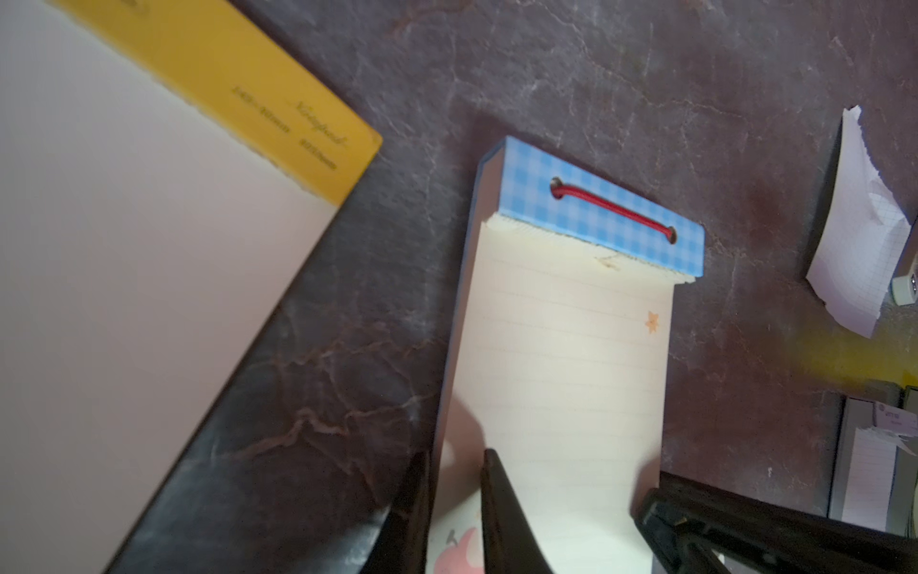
L/R of the page at column 559, row 383 w.r.t. gripper = right
the page at column 559, row 383 approach-axis distance ahead of gripper (inches) = 0.7
